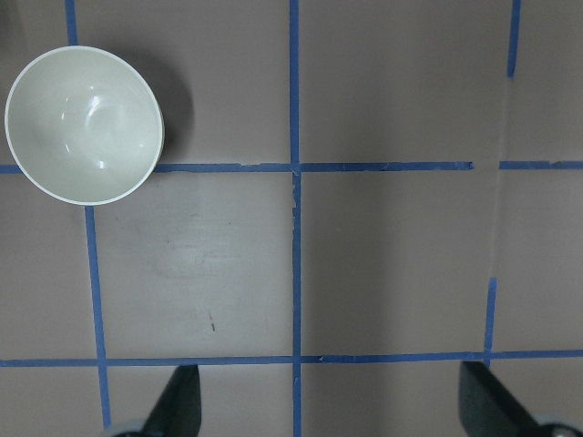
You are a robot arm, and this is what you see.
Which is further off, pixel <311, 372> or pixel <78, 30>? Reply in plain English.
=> Comparing pixel <311, 372> with pixel <78, 30>, the object at greater depth is pixel <311, 372>.
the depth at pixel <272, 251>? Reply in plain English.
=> The z-distance from the camera to pixel <272, 251> is 50.2 cm.
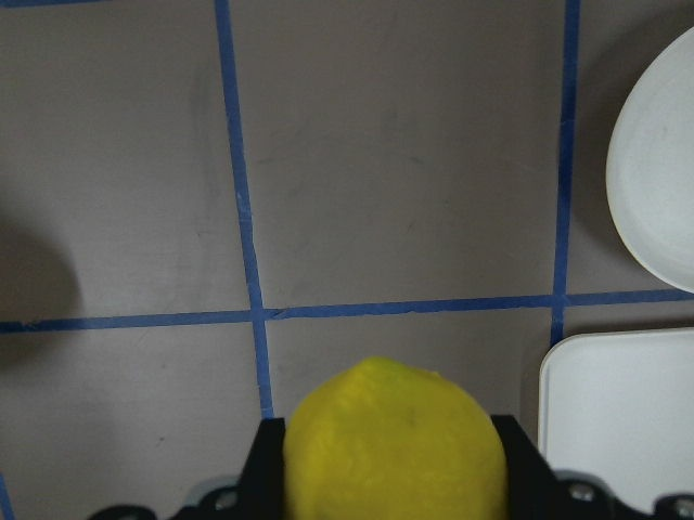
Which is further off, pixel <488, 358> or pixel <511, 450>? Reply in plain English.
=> Comparing pixel <488, 358> with pixel <511, 450>, the object at greater depth is pixel <488, 358>.
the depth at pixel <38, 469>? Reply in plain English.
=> The z-distance from the camera to pixel <38, 469> is 44.0 cm.
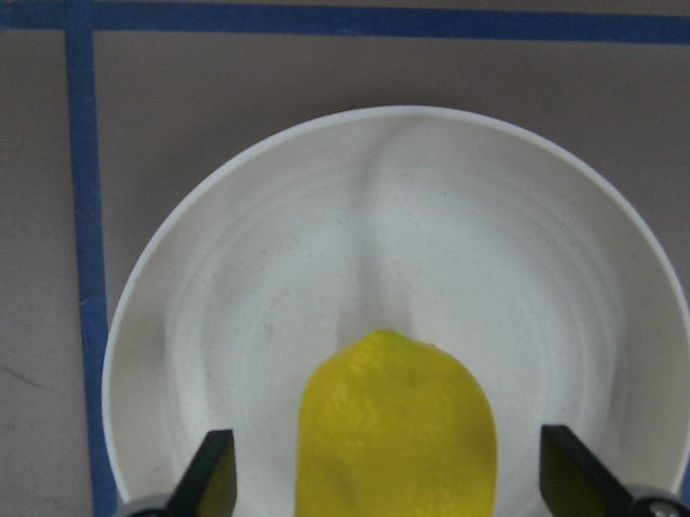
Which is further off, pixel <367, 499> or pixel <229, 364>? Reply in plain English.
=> Comparing pixel <367, 499> with pixel <229, 364>, the object at greater depth is pixel <229, 364>.
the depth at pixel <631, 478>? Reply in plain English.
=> The z-distance from the camera to pixel <631, 478> is 18.2 cm.
